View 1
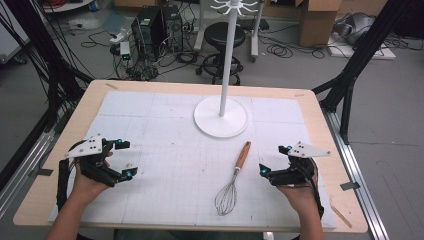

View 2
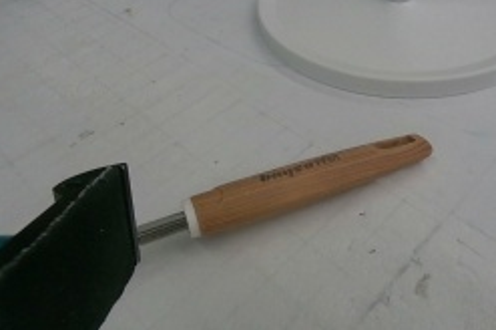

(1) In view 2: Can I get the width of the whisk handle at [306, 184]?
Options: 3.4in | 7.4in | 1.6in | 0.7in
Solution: 0.7in
